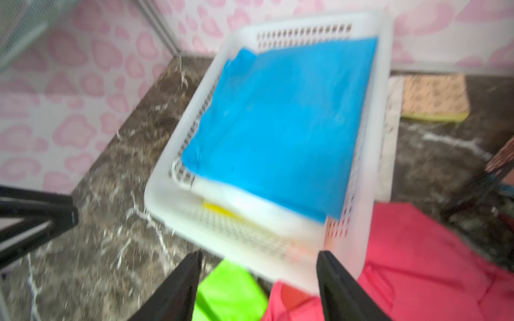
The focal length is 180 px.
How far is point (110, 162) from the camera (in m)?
0.472
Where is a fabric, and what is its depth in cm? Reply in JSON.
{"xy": [272, 143], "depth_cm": 22.0}
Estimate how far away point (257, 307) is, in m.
0.235
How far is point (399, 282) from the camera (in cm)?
19.1
